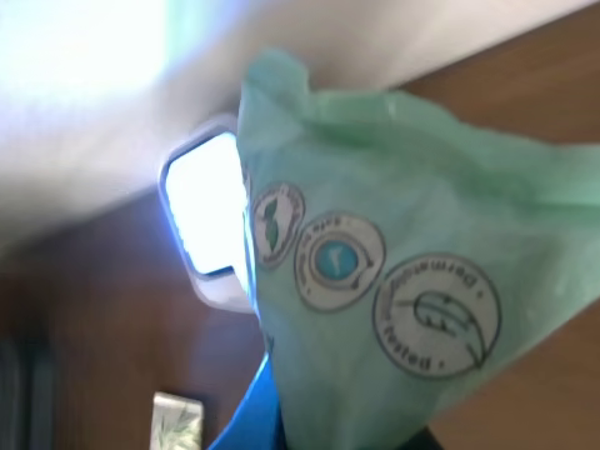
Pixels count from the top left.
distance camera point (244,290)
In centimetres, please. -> The depth is 26.8 centimetres.
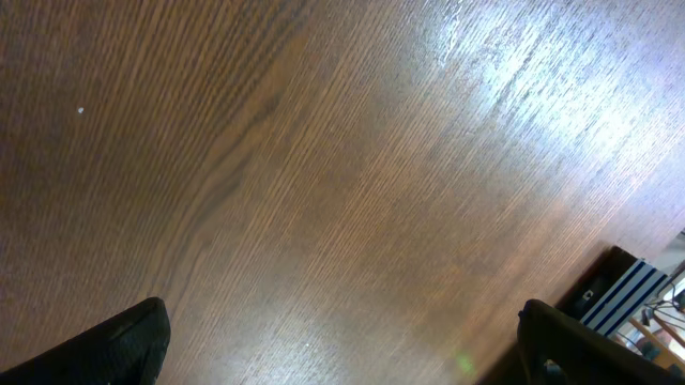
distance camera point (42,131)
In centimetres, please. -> The depth is 16.8 centimetres.
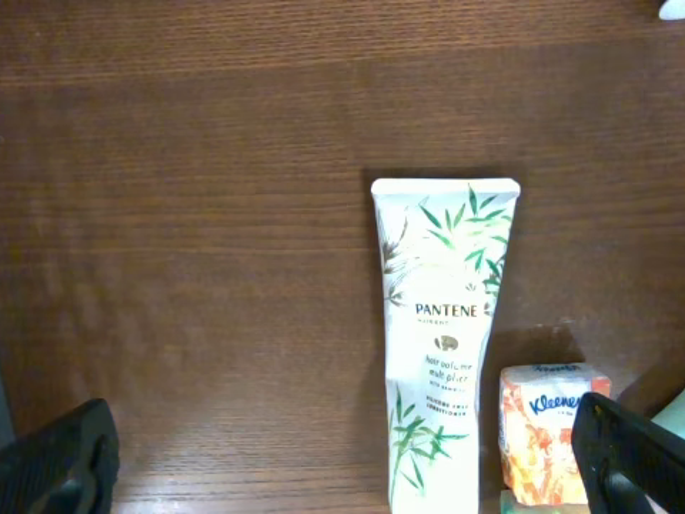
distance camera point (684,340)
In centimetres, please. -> The depth is 25.8 centimetres.
